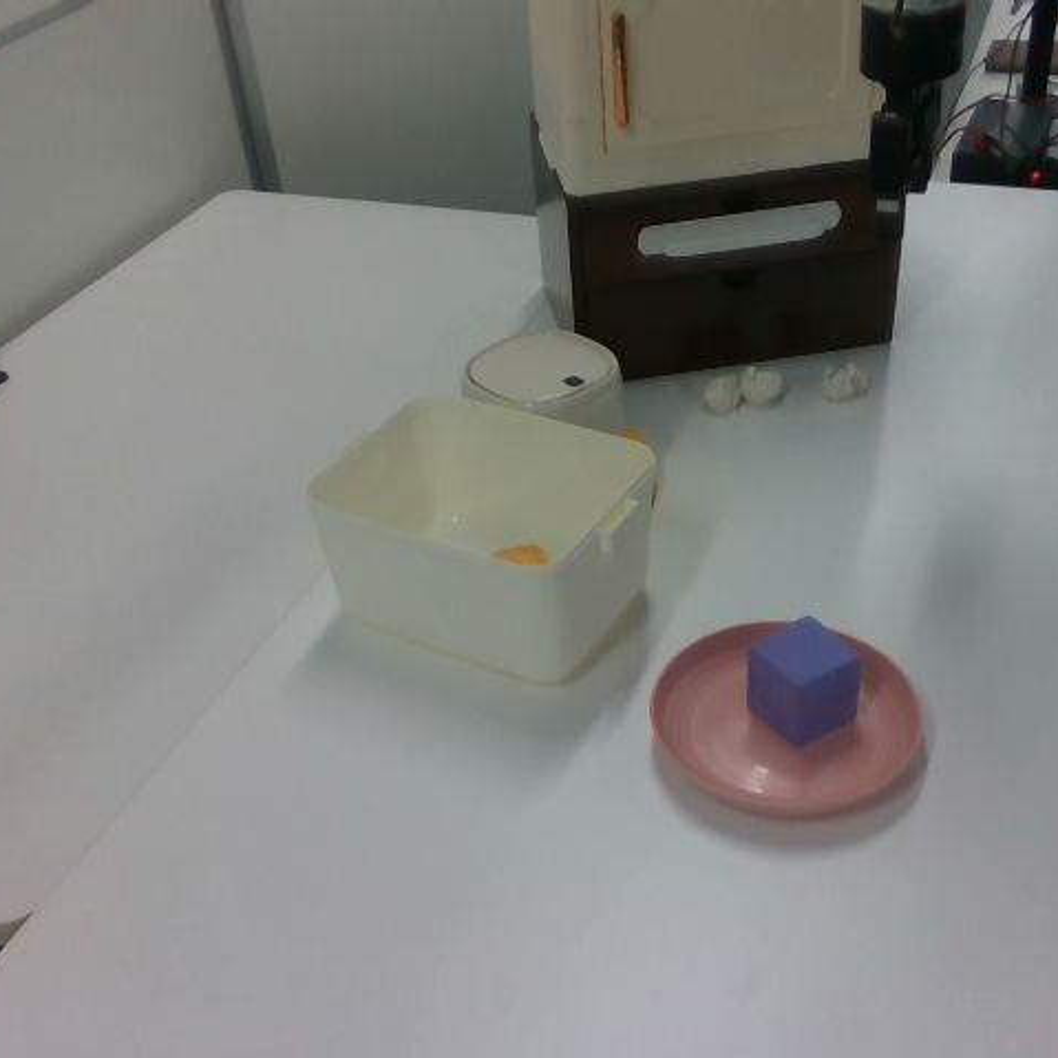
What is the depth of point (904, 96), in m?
0.994
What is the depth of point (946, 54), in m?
0.979
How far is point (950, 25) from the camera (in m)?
0.968
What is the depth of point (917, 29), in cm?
96.4
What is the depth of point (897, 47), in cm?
97.6
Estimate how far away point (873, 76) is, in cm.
100.1
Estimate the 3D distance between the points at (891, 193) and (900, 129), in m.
0.048
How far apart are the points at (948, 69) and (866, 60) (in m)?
0.060
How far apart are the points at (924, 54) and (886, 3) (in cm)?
4.7
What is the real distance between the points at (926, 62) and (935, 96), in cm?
5.8
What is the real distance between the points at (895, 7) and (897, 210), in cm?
14.9
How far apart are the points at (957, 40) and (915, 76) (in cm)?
3.9
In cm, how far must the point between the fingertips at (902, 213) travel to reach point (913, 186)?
4.4
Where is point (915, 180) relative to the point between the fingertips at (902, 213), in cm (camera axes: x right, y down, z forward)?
1.7, -3.3, 2.5
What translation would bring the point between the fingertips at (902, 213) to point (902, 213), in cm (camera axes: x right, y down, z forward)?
-1.3, 1.2, -5.2
